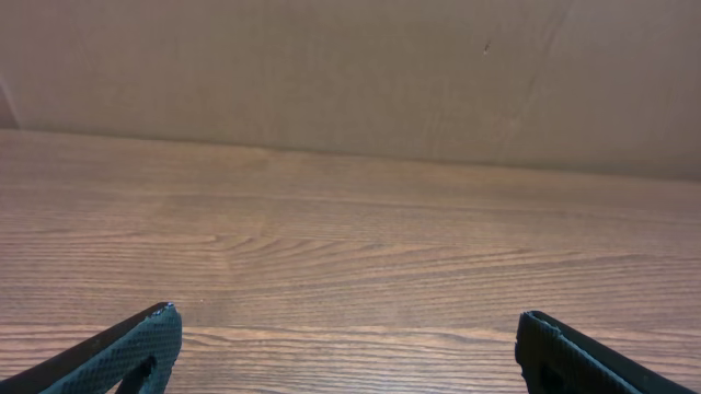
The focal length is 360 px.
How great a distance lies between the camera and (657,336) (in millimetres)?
337

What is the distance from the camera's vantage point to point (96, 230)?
0.373 metres

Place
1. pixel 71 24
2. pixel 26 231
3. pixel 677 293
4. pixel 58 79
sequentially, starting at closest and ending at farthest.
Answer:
pixel 26 231 < pixel 677 293 < pixel 71 24 < pixel 58 79

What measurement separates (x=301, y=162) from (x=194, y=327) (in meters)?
0.334

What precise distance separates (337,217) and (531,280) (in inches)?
9.16

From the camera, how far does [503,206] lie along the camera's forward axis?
1.732 ft

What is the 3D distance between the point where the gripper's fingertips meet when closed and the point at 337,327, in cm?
22.1

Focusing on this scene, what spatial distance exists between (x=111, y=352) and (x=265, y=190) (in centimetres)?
42.3

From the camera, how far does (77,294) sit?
0.298 metres

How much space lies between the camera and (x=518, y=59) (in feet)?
1.801

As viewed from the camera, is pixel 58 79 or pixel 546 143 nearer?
pixel 58 79

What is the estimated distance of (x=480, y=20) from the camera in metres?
0.508

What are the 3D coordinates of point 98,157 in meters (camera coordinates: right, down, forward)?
(-0.368, -0.059, 0.511)

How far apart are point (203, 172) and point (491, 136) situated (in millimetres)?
481

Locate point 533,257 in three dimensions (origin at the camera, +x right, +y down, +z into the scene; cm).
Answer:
(21.8, 7.2, 42.4)

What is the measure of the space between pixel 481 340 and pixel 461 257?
11.5cm

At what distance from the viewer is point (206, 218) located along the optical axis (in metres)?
0.414

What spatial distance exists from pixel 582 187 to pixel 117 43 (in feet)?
2.540

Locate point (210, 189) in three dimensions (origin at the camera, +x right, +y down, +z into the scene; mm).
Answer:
(-186, -11, 470)

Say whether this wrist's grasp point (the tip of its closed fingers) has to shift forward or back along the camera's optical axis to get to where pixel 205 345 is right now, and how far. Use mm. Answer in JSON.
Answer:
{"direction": "forward", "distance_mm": 177}

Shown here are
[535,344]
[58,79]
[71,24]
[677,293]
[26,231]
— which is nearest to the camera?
[535,344]

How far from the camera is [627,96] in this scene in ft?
1.980

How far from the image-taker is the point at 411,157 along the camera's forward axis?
641 millimetres

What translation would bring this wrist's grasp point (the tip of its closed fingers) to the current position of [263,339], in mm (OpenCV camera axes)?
(-69, 79, 187)

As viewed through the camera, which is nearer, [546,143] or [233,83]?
[233,83]

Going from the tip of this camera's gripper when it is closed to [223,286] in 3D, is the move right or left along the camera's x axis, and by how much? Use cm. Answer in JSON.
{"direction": "left", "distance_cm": 11.7}

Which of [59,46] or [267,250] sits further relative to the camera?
[59,46]
